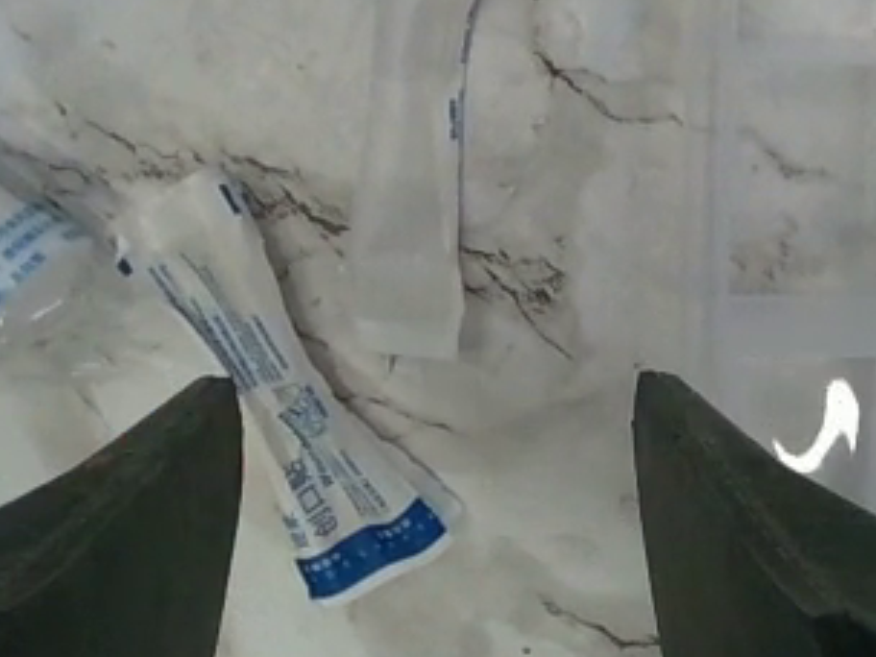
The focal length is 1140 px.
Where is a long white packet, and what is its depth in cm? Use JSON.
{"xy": [404, 211], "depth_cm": 20.6}
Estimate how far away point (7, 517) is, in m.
0.096
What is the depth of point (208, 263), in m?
0.201
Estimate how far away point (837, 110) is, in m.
0.192
